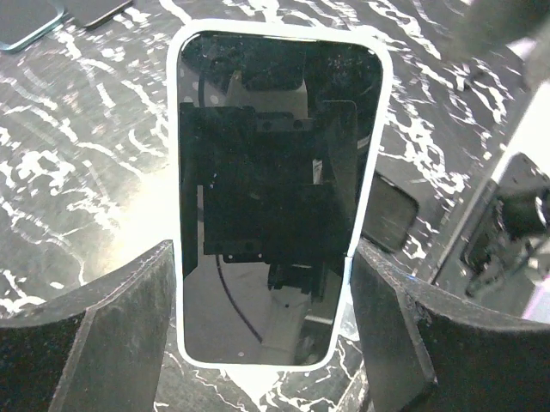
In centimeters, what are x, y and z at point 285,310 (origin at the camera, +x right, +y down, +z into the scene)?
(0.8, 4.7, 15.4)

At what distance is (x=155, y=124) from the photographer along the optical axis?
1.137 ft

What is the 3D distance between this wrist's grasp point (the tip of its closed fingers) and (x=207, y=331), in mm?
48

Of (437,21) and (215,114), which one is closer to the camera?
(215,114)

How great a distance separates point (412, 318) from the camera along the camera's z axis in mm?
82

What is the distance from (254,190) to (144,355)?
0.067 m

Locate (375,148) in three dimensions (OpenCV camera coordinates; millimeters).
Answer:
(39, -22, 121)

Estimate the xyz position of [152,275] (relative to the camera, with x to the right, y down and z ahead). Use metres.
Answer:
(-0.038, 0.022, 0.109)

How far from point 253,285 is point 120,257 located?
0.213 meters

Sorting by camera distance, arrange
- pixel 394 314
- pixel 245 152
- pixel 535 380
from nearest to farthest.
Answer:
1. pixel 535 380
2. pixel 394 314
3. pixel 245 152

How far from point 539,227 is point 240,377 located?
38.2 centimetres

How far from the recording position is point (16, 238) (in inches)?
11.59

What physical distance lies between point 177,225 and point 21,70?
0.313 m

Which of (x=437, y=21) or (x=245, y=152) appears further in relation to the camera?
(x=437, y=21)

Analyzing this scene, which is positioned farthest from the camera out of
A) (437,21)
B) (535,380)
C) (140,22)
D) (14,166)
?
(437,21)

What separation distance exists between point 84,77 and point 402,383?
1.238 ft

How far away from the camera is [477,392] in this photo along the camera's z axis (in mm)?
61

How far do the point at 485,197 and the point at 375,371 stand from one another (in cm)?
43.2

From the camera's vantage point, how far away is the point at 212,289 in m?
0.146

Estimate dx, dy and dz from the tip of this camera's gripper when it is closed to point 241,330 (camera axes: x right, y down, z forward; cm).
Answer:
(-1.1, 3.9, 0.8)

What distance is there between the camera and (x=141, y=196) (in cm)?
33.0

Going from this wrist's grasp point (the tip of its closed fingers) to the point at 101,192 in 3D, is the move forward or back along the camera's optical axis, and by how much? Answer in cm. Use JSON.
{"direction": "forward", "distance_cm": 17.1}

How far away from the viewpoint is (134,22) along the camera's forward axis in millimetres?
361

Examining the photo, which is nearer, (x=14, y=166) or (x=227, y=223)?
(x=227, y=223)

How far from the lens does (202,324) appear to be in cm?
15.3

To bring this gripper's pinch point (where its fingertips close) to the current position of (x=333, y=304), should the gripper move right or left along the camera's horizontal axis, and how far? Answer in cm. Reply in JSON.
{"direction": "right", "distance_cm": 3.1}

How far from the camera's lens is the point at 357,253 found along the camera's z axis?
132 millimetres
